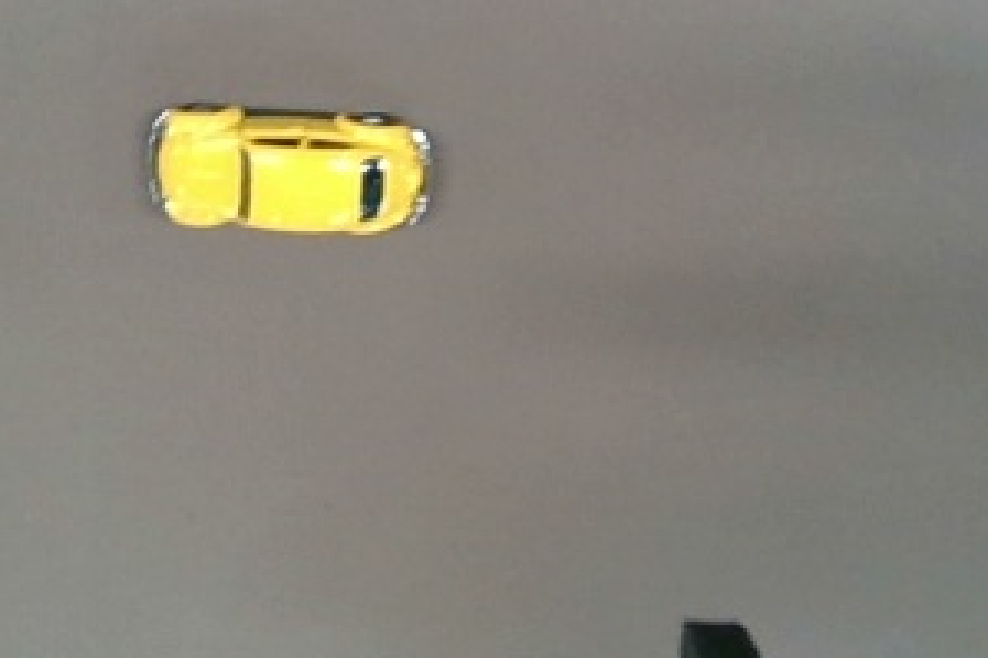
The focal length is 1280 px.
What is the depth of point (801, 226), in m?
0.536
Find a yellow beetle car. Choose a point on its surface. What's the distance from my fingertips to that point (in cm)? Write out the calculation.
Where the fingertips would meet: at (314, 649), depth ≈ 16.4 cm
Yellow beetle car: at (226, 163), depth ≈ 49.8 cm
Forward = object depth − fingertip depth = 49.8 − 16.4 = 33.4 cm
Right of the fingertips ≈ -5.6 cm
Down from the fingertips ≈ -6.8 cm
Straight-line distance = √(forward² + right² + down²) = √(33.4² + (-5.6)² + (-6.8)²) = 34.5 cm
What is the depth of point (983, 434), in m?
0.565
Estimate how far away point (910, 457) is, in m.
0.568
